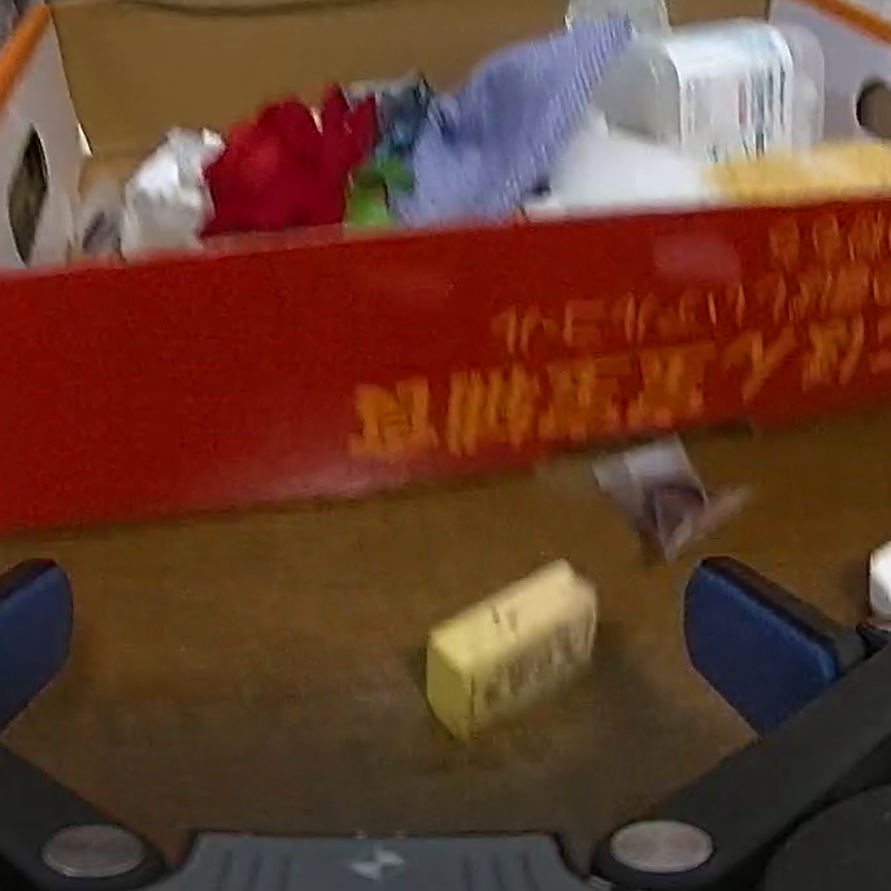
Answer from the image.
[request] If the hand sits mid-frame, which side of it, left or right, has less room to spare because of the red cardboard box at (303, 364)?
[reply] left
[request] For someone facing the lens head-on, which arm, right or left, would have to reach across their body to touch the red cardboard box at (303, 364)?
[reply] left
